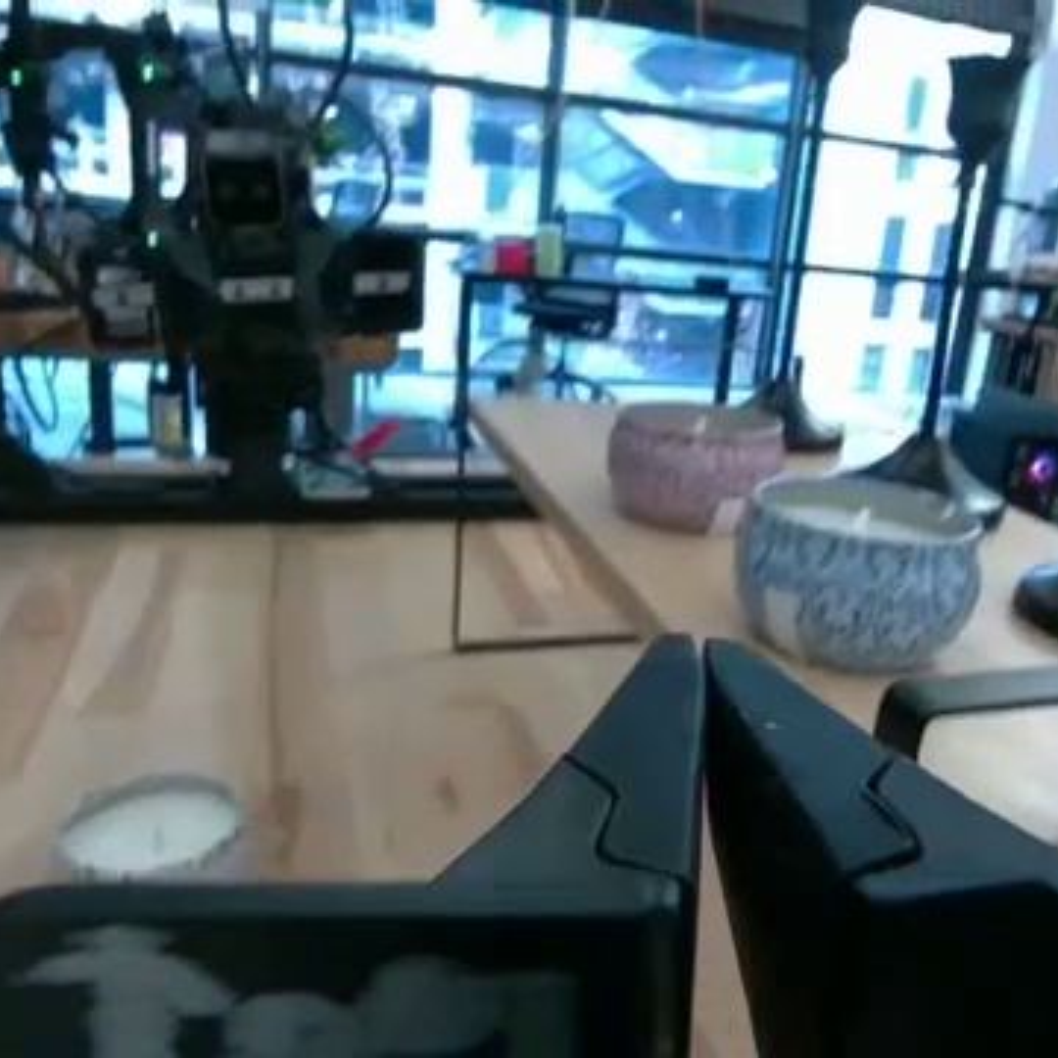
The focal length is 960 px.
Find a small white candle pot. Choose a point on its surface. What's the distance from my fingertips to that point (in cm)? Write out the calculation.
Where the fingertips would meet: at (720, 690), depth ≈ 10.9 cm
Small white candle pot: at (154, 833), depth ≈ 32.8 cm
Forward = object depth - fingertip depth = 32.8 - 10.9 = 21.9 cm
Right of the fingertips ≈ -17.4 cm
Down from the fingertips ≈ 8.7 cm
Total distance = √(forward² + right² + down²) = √(21.9² + (-17.4)² + 8.7²) = 29.3 cm
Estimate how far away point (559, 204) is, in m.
4.321
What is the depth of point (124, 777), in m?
0.405
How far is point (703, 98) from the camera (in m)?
4.374
